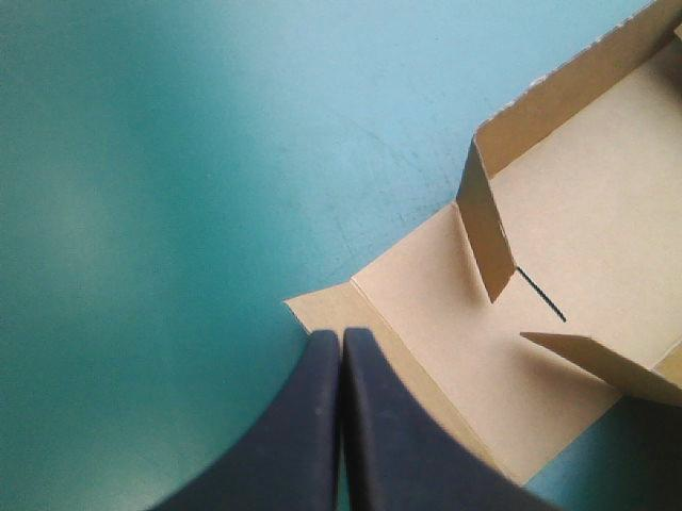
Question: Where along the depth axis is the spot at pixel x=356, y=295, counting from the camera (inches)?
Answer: Approximately 14.6 inches

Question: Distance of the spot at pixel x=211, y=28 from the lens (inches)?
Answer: Approximately 18.0 inches

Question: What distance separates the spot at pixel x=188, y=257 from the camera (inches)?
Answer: Approximately 15.5 inches

